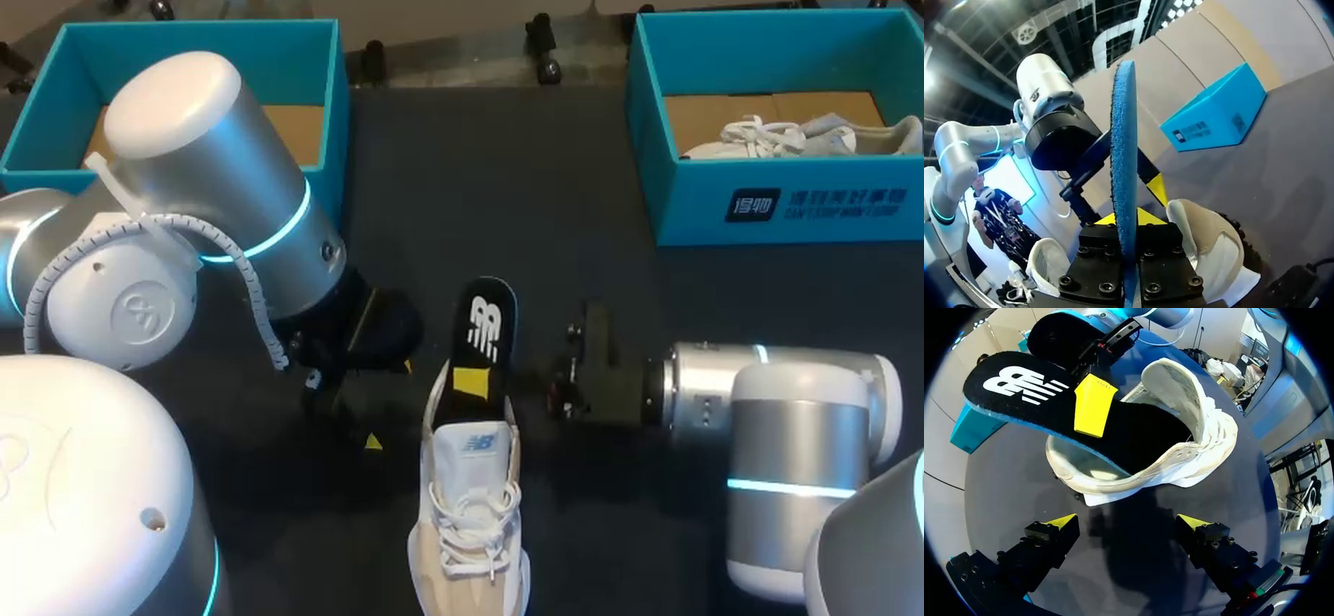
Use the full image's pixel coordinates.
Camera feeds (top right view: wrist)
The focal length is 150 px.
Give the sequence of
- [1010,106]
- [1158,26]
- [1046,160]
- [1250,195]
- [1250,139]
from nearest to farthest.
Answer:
[1046,160] < [1250,195] < [1250,139] < [1010,106] < [1158,26]

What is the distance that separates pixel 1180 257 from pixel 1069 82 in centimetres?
26.8

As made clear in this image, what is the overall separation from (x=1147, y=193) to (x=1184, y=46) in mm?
1978

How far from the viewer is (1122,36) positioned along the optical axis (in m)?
4.320

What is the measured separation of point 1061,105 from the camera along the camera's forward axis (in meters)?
0.199

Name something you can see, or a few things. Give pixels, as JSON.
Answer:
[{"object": "insole", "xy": [1123, 134]}]

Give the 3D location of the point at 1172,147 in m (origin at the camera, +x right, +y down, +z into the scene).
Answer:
(0.233, -0.035, 0.796)

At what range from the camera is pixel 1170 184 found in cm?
44.0

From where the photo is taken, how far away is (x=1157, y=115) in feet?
5.933

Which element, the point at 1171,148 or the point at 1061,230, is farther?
the point at 1061,230

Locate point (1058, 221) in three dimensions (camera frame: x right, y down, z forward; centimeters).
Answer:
(-87.1, 84.1, 161.0)

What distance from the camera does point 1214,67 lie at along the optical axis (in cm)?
151.0

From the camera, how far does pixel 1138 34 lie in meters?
4.434

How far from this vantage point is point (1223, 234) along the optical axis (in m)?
0.078

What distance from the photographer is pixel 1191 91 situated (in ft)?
5.569

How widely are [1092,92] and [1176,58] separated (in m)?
1.172

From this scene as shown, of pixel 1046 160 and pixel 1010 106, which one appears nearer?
pixel 1046 160

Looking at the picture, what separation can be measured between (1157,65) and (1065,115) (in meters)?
1.936
